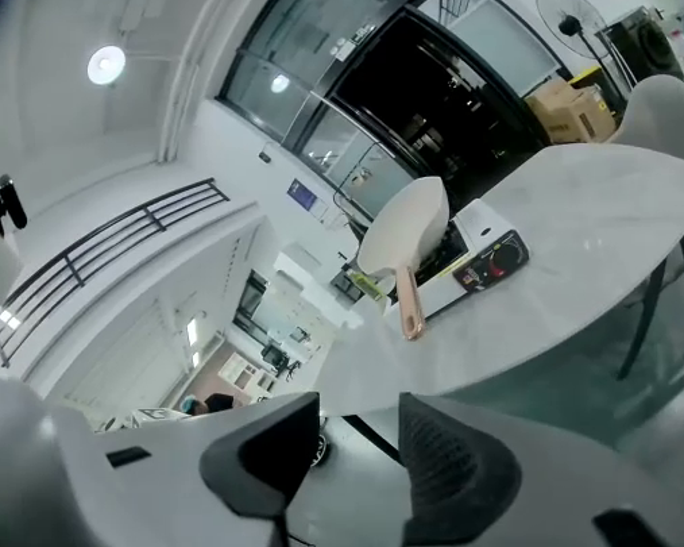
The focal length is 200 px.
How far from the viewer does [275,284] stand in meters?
3.654

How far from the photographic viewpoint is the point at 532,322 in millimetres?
223

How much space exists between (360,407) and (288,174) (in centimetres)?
319.2

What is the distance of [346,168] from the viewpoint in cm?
286.6

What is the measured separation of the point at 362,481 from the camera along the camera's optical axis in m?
0.918

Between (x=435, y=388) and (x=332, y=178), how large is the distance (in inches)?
126.26

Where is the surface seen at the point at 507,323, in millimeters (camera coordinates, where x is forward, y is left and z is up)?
(260, -265, -74)

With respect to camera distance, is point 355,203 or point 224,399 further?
point 355,203

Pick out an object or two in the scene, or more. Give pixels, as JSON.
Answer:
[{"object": "pan", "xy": [404, 228]}]

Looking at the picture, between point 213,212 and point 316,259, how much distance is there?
1.791 m

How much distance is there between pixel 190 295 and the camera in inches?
129.81

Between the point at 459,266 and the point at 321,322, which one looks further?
the point at 321,322

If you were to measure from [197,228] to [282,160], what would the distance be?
1.532 meters

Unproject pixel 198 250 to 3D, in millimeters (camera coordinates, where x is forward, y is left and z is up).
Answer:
(2383, 1845, 330)

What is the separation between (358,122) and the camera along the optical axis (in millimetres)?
2440

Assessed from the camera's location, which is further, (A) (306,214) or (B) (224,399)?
(A) (306,214)

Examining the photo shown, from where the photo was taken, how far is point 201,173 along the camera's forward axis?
11.050ft

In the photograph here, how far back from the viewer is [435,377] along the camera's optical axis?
1.024ft
